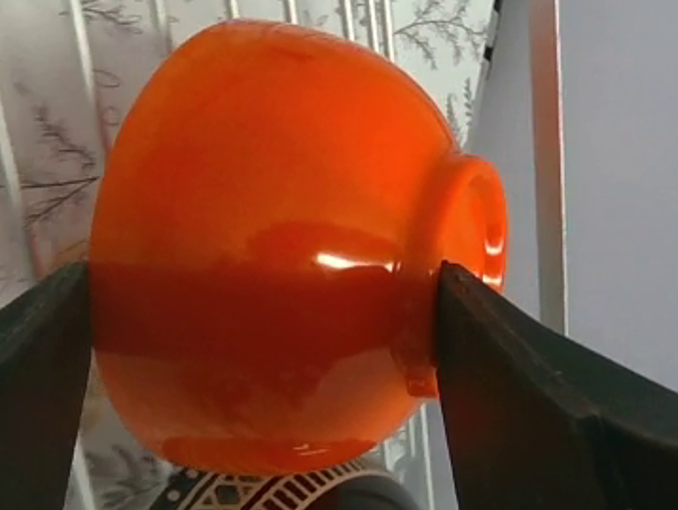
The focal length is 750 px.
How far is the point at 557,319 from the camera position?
0.26 meters

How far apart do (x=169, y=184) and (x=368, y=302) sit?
0.04m

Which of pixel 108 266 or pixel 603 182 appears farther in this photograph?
pixel 603 182

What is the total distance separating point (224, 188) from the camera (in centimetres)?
13.2

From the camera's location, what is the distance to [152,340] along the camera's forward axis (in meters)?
0.13

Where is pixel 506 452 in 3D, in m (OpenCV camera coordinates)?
(0.022, 0.026, 0.104)

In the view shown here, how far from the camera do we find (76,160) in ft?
0.68

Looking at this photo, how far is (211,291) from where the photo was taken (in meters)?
0.13

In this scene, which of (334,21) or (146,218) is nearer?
(146,218)

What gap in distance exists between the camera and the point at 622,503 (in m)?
0.07

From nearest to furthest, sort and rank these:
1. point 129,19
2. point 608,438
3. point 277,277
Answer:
1. point 608,438
2. point 277,277
3. point 129,19

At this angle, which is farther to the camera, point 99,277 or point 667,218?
point 667,218

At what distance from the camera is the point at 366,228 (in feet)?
0.45

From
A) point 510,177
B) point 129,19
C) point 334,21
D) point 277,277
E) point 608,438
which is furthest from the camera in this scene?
point 510,177

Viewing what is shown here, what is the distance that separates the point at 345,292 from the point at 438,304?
18mm

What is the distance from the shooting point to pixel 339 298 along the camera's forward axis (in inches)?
5.26

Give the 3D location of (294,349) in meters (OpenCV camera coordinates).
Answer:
(-0.008, 0.017, 0.134)

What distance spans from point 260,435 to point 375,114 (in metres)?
0.07

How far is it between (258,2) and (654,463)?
225 millimetres

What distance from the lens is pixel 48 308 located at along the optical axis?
11.2 centimetres

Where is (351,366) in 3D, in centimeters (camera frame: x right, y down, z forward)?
(0.2, 2.0, 13.8)

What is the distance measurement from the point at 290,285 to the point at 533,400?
0.166 feet

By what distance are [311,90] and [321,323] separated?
0.04 m
